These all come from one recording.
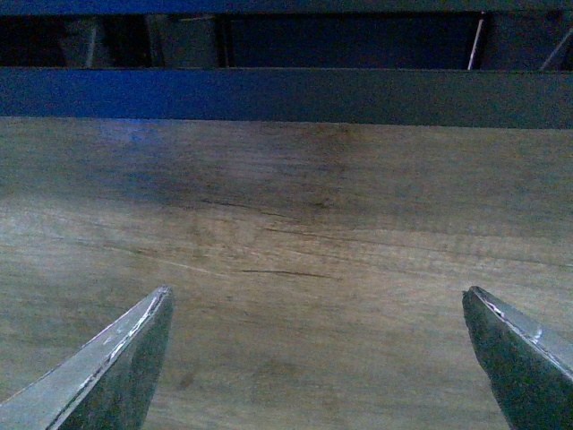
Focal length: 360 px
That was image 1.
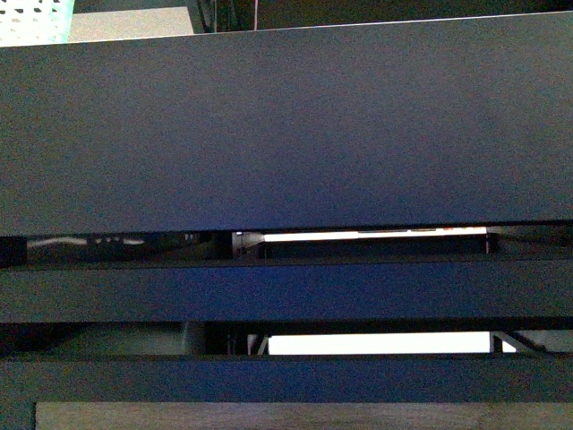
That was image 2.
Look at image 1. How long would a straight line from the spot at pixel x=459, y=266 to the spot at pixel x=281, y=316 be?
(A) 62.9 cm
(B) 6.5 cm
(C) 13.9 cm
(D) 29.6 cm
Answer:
C
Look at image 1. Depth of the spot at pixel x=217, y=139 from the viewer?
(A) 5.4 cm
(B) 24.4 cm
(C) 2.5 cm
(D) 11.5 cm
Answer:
B
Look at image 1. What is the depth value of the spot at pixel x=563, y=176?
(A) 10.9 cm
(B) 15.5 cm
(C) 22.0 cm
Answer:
C
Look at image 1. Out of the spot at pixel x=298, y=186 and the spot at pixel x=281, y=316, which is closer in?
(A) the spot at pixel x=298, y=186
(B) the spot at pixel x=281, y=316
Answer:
A
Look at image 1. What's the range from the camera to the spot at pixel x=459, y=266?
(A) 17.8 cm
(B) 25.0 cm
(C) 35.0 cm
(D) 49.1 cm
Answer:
B
